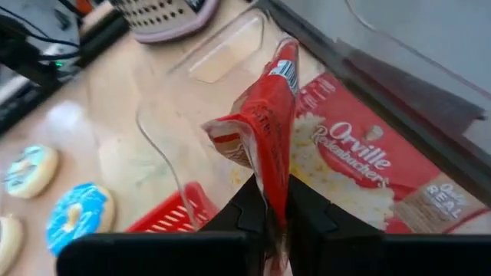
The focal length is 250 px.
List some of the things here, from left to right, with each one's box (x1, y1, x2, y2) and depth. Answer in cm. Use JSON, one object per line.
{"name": "clear plastic bin", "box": [0, 82, 104, 275], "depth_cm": 42.3}
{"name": "blue frosted donut", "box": [46, 182, 114, 256], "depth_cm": 27.1}
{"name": "grater", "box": [110, 0, 219, 43], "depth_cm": 36.1}
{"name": "red plastic basket", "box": [127, 182, 218, 233], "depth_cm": 20.5}
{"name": "clear plastic bin", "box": [137, 8, 324, 209], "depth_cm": 32.3}
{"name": "clear plastic bin", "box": [271, 0, 491, 170], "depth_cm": 21.4}

